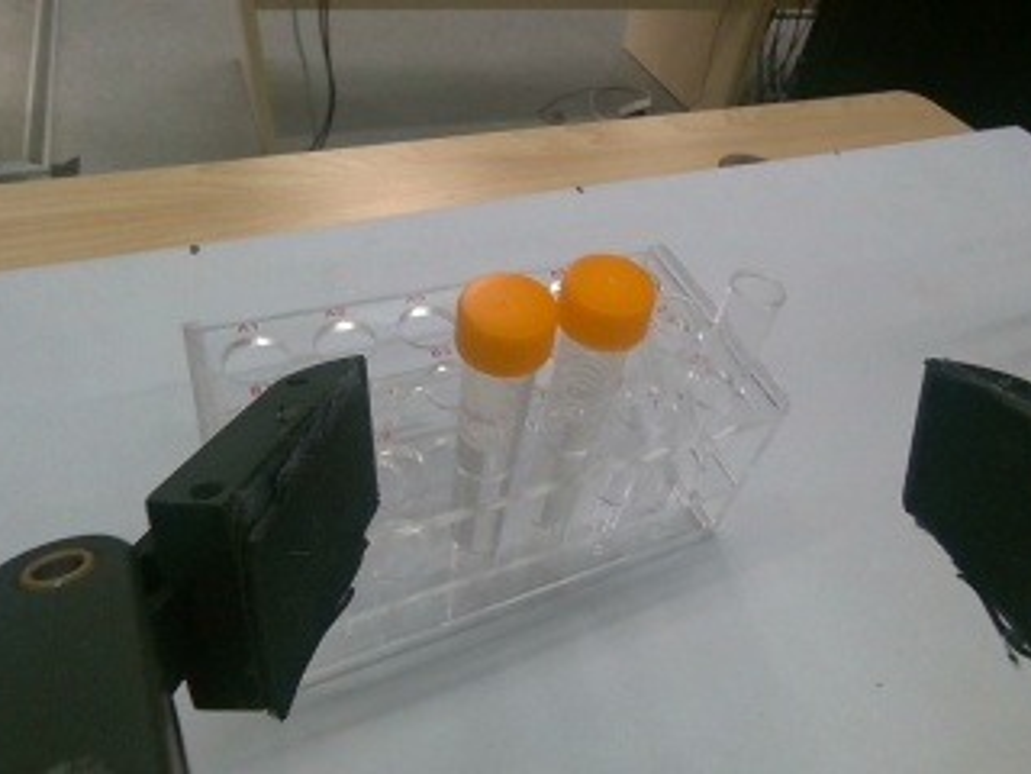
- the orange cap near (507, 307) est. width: 20 millimetres.
